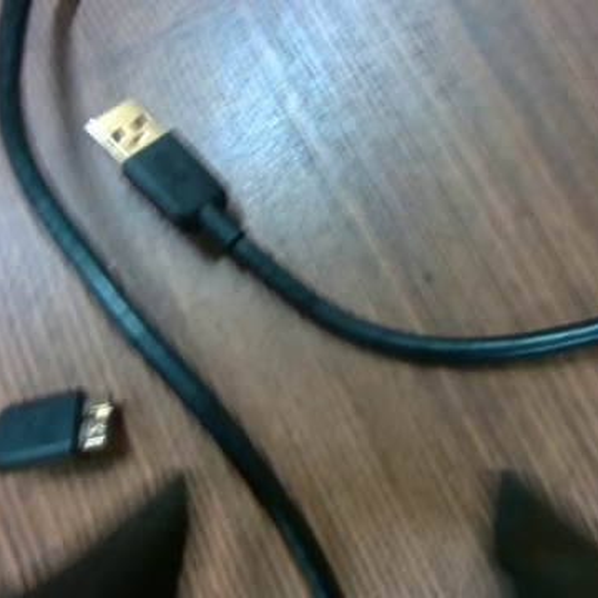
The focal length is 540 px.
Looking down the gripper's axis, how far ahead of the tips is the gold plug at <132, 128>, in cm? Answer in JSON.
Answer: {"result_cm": 5.9}
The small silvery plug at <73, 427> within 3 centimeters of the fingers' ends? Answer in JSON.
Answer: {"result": false}
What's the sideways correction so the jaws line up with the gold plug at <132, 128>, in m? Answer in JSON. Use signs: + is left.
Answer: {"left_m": 0.051}
